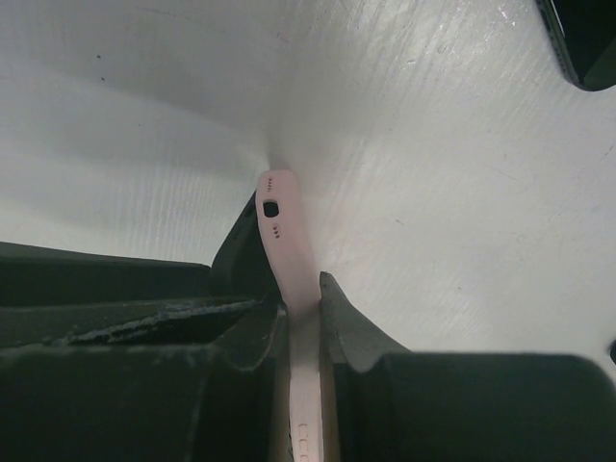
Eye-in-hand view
In the real scene, the surface at x=30, y=442 and the surface at x=473, y=253 are separated by one hundred ninety-seven millimetres, point to point.
The camera sees the surface at x=30, y=442 at a depth of twenty-nine millimetres.
The distance between the lens and the surface at x=166, y=331 is ninety-two millimetres.
The estimated depth of the surface at x=186, y=107 from the camera is one hundred fifty millimetres.
The surface at x=166, y=331 lies at a distance from the surface at x=589, y=154 of about one hundred eighty millimetres.
A string stretched from the surface at x=380, y=106 to the surface at x=294, y=136 would measure thirty-seven millimetres.
